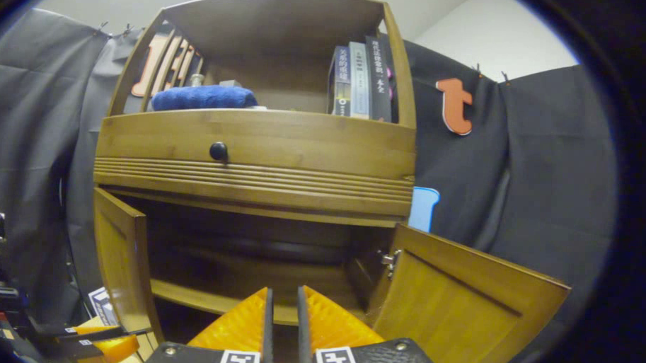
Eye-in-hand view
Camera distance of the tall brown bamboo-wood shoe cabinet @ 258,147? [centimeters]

It's 26.6 cm away.

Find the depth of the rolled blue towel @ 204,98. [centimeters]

The camera is 28.1 cm from the rolled blue towel @ 204,98.

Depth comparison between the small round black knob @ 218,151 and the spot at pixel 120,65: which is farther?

The spot at pixel 120,65 is the farther one.

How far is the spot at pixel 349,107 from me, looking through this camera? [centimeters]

It's about 39.9 cm away.

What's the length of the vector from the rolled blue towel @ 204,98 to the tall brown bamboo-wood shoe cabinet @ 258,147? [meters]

Straight line: 0.133 m.

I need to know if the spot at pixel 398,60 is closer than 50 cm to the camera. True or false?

True

